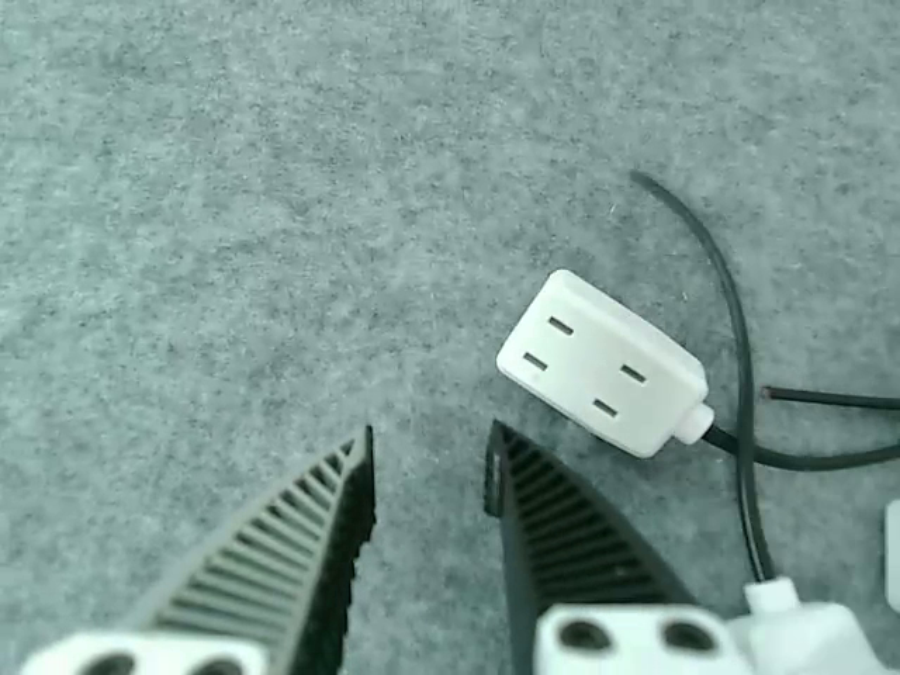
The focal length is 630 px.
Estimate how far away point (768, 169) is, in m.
0.220
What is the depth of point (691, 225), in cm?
21.0
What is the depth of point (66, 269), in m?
0.192
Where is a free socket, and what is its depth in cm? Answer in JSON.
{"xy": [601, 366], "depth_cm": 16.5}
